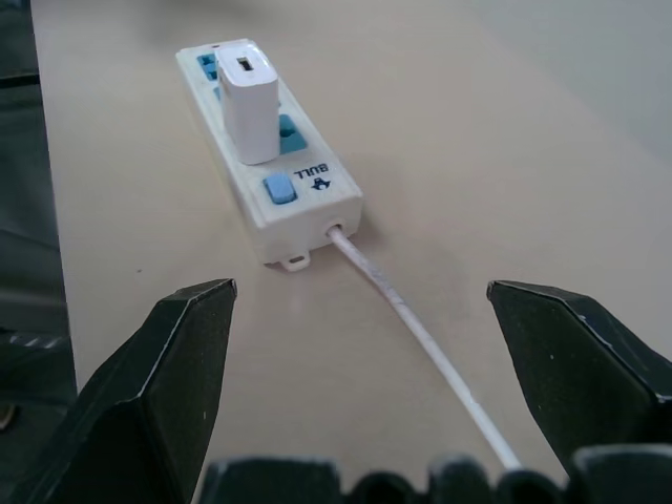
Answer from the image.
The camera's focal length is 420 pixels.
Q: Which one is closer up, the point at [219, 301] or the strip near [275, 201]?
A: The point at [219, 301].
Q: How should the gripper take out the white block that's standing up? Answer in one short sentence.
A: Grip it by its opposite sides and pull it straight out while the base is held steady.
Q: Which sits further from the lens, the charger near [249, 101] or the point at [539, 331]?
A: The charger near [249, 101].
Q: For this photo, is the point at [370, 219] or the point at [252, 306] closer to the camera?
A: The point at [252, 306].
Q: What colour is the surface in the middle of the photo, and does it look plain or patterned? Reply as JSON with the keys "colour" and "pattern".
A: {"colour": "beige", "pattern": "plain"}
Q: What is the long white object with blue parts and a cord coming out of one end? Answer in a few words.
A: A power strip
